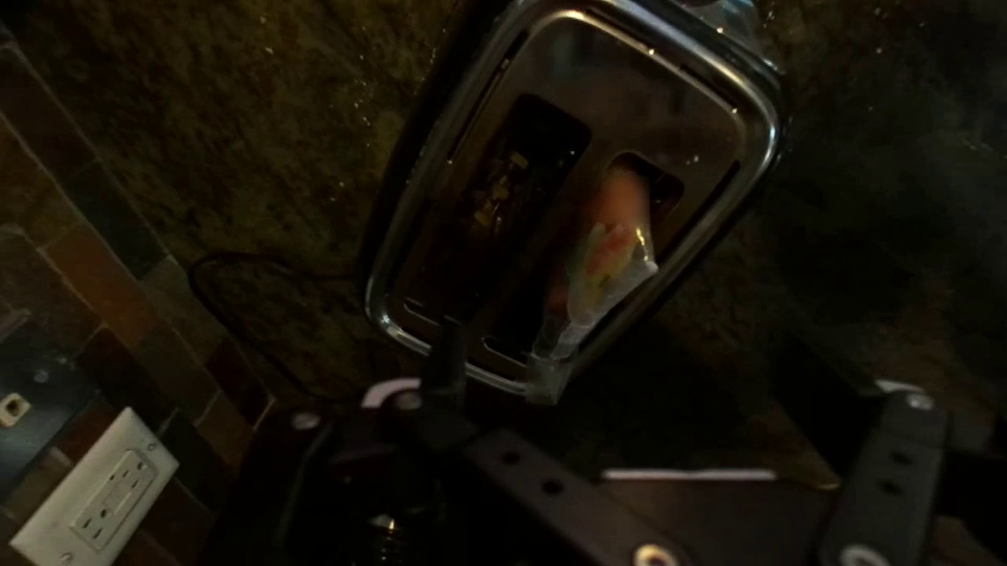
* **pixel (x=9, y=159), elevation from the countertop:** 68mm
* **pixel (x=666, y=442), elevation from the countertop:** 0mm
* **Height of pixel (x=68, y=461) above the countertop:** 193mm
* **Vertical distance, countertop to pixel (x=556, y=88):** 180mm
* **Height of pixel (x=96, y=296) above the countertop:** 88mm
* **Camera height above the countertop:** 418mm
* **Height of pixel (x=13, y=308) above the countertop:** 142mm
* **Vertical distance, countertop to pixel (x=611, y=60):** 181mm
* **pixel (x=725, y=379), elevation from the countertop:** 0mm
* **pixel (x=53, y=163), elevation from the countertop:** 40mm
